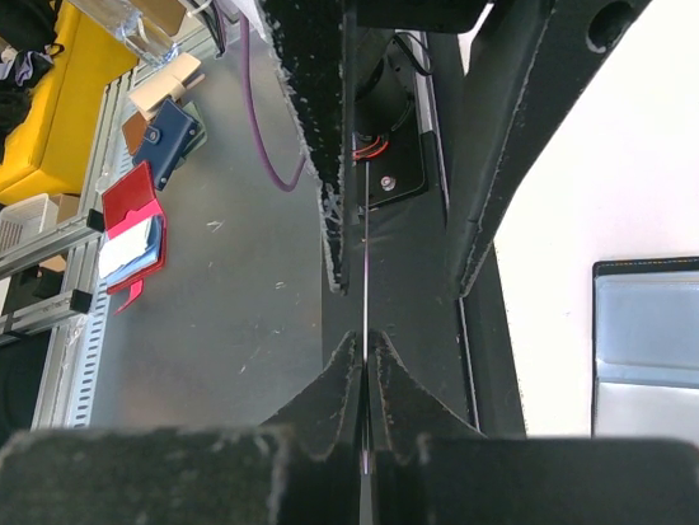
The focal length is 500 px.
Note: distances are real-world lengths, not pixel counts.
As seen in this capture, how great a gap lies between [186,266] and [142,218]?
109mm

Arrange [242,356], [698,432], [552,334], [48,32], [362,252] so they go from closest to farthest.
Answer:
[698,432] < [552,334] < [362,252] < [242,356] < [48,32]

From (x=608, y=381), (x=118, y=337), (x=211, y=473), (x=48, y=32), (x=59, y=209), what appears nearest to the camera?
(x=211, y=473)

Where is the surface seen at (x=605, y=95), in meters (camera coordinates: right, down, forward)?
(0.205, -0.133, 0.391)

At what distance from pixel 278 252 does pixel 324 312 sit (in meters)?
0.096

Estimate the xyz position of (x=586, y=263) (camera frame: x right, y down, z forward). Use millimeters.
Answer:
(172, 1, 352)

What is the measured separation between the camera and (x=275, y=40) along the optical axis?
0.093 meters

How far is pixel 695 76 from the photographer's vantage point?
357 millimetres

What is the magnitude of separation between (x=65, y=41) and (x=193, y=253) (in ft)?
7.242

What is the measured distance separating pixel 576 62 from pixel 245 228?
1.608 ft

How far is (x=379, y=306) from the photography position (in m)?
0.427

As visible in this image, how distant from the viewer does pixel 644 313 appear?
1.021 feet

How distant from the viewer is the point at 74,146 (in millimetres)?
2182

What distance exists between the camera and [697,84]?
13.98 inches

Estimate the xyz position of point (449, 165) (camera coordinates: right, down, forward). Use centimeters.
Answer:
(9.1, -8.8, 45.2)

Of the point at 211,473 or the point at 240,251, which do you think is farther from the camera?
the point at 240,251

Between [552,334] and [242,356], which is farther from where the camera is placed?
[242,356]

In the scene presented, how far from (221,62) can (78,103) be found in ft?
6.164

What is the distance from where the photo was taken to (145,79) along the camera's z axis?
0.792 meters

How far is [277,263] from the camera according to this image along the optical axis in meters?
0.512

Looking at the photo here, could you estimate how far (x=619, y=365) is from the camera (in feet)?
1.011

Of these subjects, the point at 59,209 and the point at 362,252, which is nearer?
the point at 362,252

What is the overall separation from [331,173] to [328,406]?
5.3 cm
